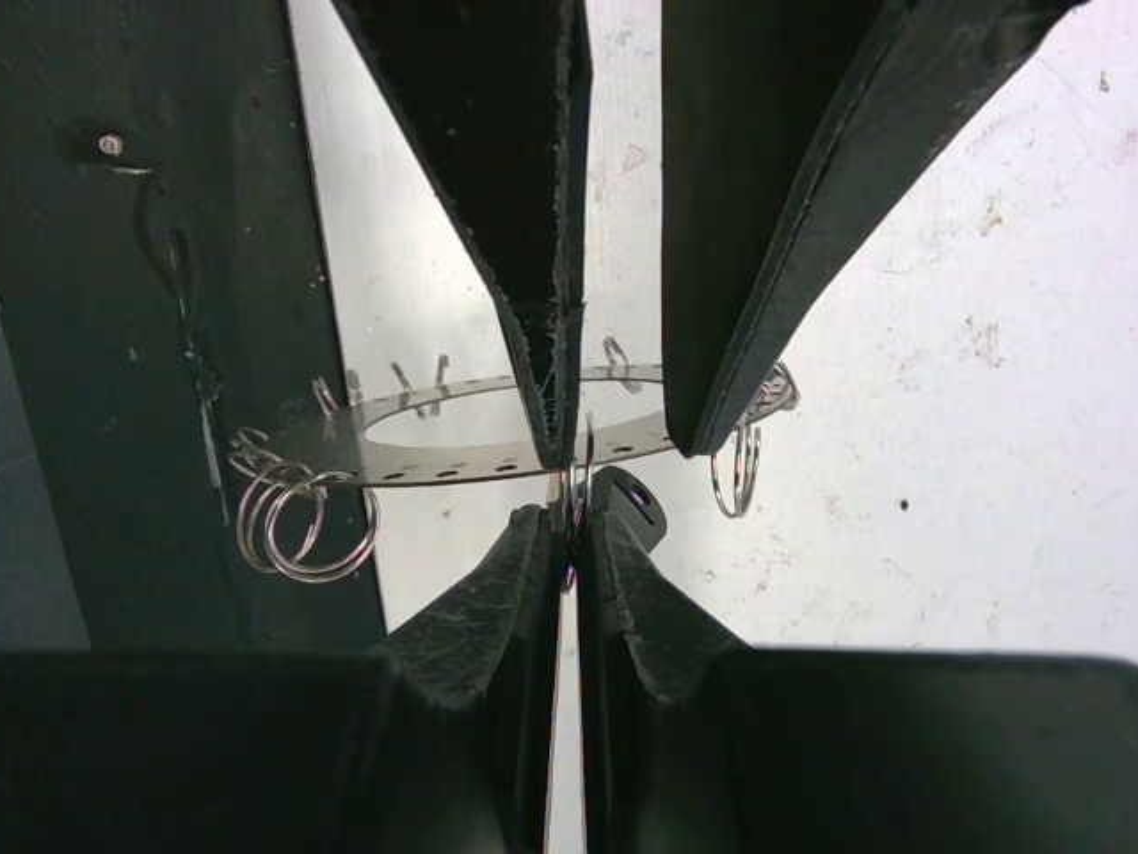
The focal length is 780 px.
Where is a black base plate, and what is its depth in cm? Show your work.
Position in the image: (66, 356)
Endpoints: (8, 344), (328, 293)
Span in pixels = sqrt((328 - 8)**2 + (344 - 293)**2) = 324 px
Actual span ~ 13.2 cm
Depth = focal length * actual span / span in pixels = 780 * 13.2 / 324 = 31.8 cm
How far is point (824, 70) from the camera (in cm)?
7.0
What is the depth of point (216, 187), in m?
0.324
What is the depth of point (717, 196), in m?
0.099
